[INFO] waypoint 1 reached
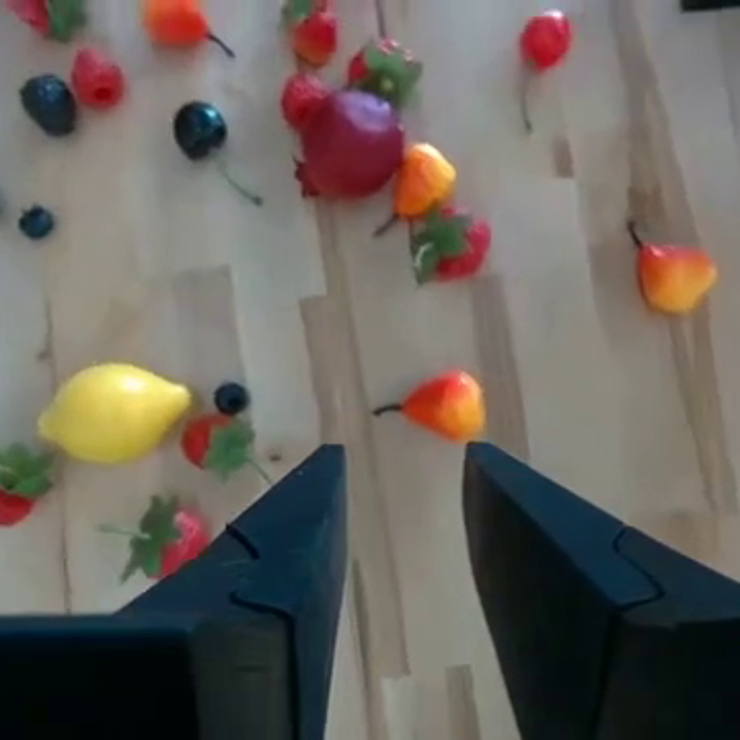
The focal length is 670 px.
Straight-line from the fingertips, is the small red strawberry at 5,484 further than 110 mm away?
Yes
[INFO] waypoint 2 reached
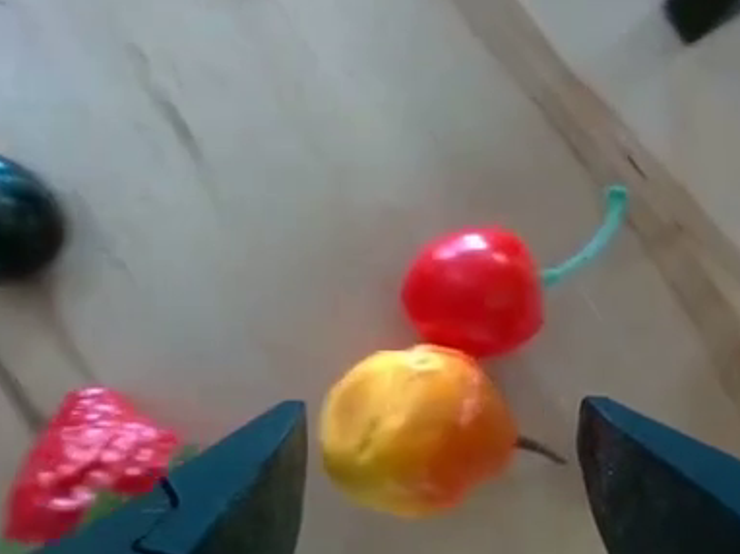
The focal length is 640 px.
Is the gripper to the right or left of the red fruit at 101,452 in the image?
Right
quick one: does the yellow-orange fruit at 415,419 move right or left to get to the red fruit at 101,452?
Left
